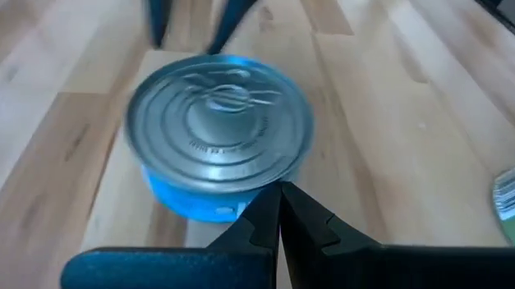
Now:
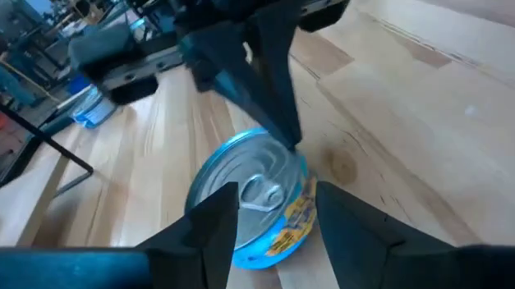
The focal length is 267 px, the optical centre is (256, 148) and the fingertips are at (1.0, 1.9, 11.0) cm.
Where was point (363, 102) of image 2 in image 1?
[344, 72]
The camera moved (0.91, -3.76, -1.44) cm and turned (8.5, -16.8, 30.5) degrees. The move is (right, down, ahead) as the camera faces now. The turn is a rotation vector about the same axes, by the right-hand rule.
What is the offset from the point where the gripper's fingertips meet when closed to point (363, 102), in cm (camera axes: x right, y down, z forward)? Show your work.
Match in image 1: (344, 72)
Lens distortion: small
With the camera's turn undone = (344, 72) rotated by (-8.5, 16.8, -30.5) degrees = (384, 47)
Disparity in y = 47 − 102 = -55 px
Pixels from centre = 47 − 148 = -101 px
Depth = (focal length × move down − pixels from centre × move ahead) ÷ disparity = (267 × (-3.76) − (-101) × (-1.44)) ÷ (-55) = (-1003.92 − 145.44) ÷ (-55) = -1149.36 ÷ (-55) = 20.9 cm
Right of the camera = (x − centre x) × depth ÷ focal length = (363 − 256) × 20.9 ÷ 267 = 8.4 cm
Down from the camera = (y − centre y) × depth ÷ focal length = (102 − 148) × 20.9 ÷ 267 = -3.6 cm
Offset = (right, down, depth) − fingertips = (8.4, -3.6, 20.9) − (1.0, 1.9, 11.0) = (7.4, -5.5, 9.9) cm
If I closed now, would that point be between the fingertips? no
